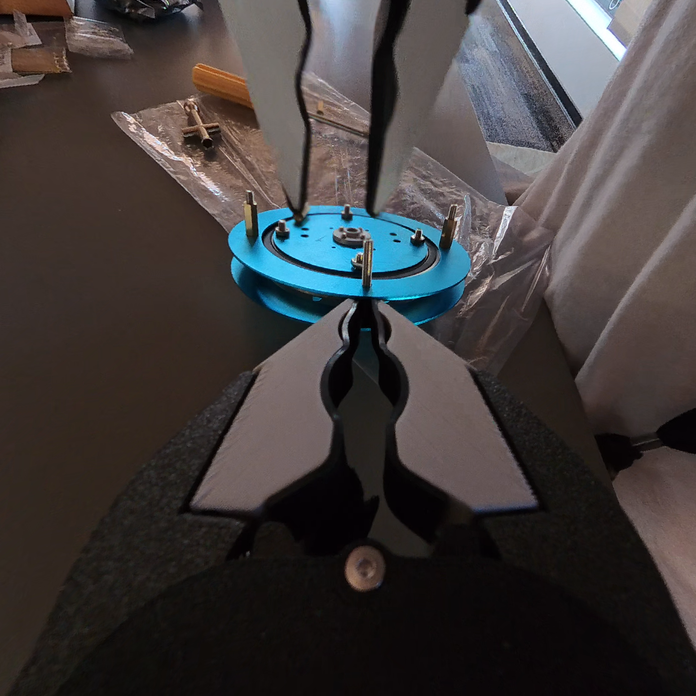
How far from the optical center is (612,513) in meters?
0.061

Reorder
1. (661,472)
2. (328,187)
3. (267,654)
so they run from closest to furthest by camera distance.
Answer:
(267,654)
(661,472)
(328,187)

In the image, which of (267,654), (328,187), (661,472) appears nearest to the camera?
(267,654)

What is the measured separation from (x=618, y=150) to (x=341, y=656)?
0.246 metres

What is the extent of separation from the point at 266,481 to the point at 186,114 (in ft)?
0.997

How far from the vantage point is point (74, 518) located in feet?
0.484

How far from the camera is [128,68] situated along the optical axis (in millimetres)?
293

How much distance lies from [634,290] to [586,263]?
3.8 centimetres

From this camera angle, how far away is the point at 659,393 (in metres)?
0.167

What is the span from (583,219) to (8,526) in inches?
12.28

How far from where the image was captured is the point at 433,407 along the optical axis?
0.083m

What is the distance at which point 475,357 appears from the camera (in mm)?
204

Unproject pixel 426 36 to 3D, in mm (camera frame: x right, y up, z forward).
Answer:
(23, 92, 102)

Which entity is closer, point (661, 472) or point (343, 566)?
point (343, 566)

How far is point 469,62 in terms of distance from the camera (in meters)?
2.070

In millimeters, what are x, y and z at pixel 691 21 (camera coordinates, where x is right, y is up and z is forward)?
(149, 141, 141)

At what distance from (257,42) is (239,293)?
0.124 metres

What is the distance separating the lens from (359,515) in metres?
0.158

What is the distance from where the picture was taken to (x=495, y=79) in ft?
6.585

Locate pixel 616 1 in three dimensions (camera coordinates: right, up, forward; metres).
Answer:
(1.398, 1.801, 1.720)

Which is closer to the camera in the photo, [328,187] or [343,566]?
[343,566]

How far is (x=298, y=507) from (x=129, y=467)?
0.121 m

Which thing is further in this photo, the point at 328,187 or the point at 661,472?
the point at 328,187
